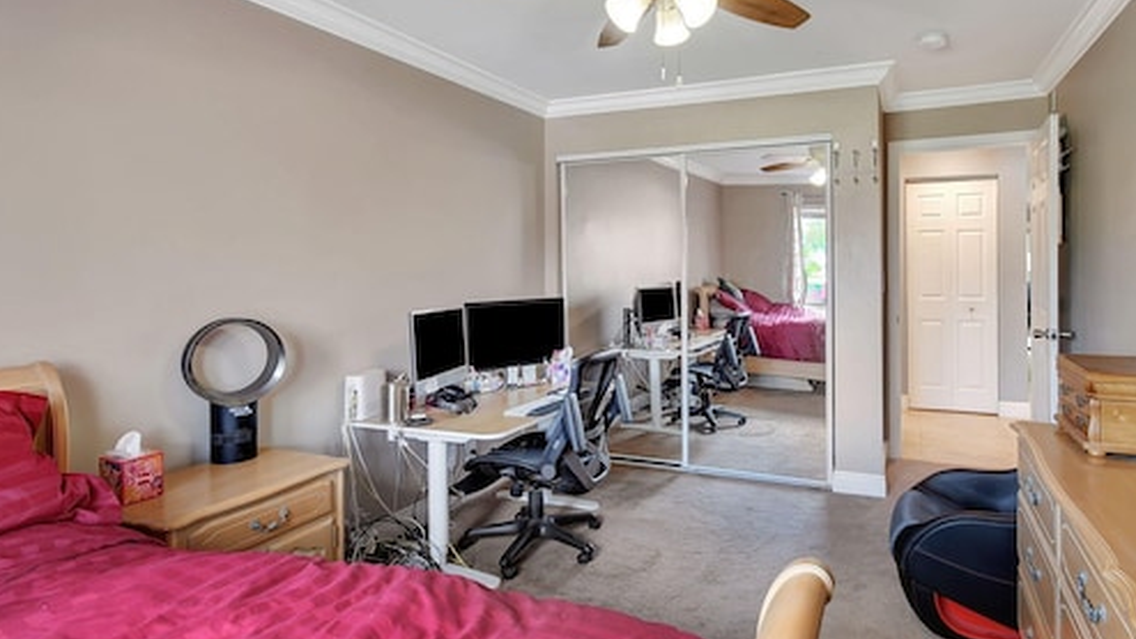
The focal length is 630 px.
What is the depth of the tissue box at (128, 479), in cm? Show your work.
Edge pixels: (100, 476), (164, 476)
True span ≈ 20.4 cm
Span in pixels = 164 − 100 = 64 px
Distance from the camera = focal length × true span / span in pixels = 630 × 20.4 / 64 = 200.8 cm
